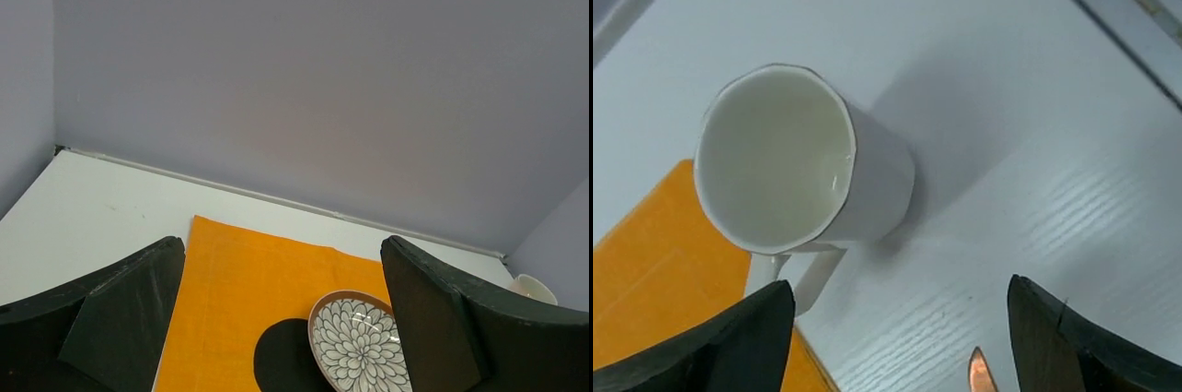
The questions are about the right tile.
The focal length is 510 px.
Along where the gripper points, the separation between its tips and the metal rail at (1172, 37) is 7.3 in.
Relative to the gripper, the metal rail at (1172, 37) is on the right.
